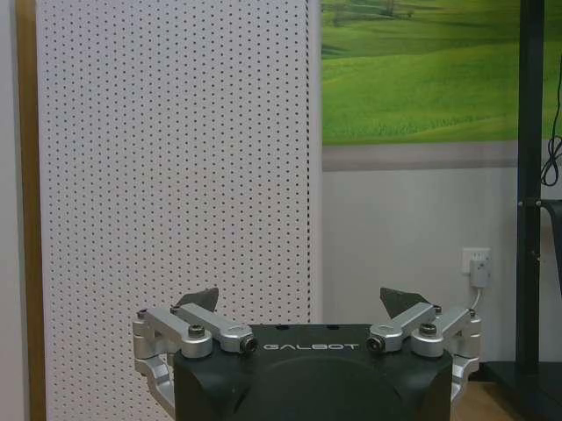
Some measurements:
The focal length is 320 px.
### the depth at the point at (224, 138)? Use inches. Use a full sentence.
From the lens, the point at (224, 138) is about 20 inches away.

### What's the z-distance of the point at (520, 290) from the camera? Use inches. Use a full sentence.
The z-distance from the camera to the point at (520, 290) is 32 inches.

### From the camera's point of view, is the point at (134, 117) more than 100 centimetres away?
no

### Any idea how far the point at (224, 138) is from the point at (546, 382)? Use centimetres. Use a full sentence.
The 3D distance between the point at (224, 138) and the point at (546, 382) comes to 98 centimetres.

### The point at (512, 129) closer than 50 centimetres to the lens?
no

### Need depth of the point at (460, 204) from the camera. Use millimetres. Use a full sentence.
In this image, the depth of the point at (460, 204) is roughly 907 millimetres.

